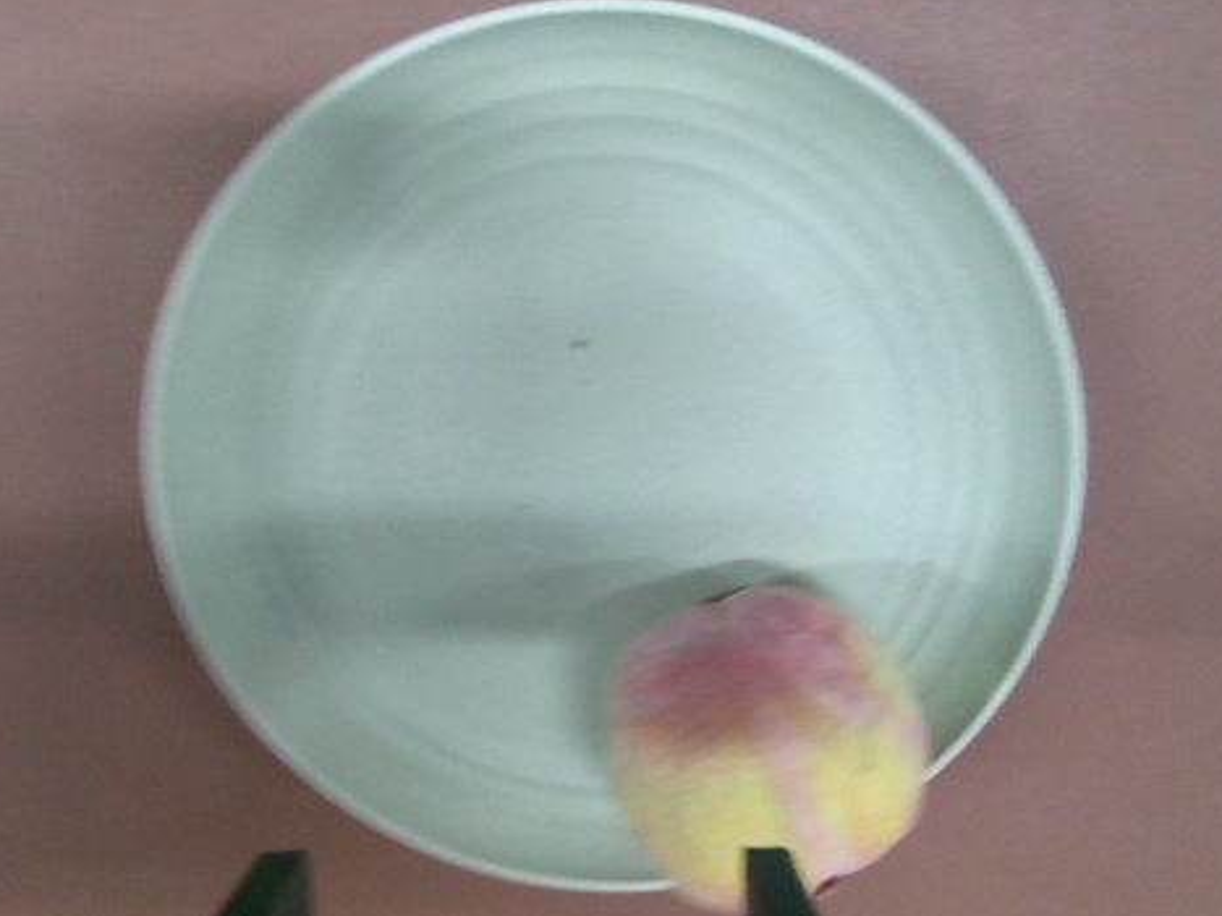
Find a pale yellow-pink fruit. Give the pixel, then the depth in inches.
[770, 736], 9 inches

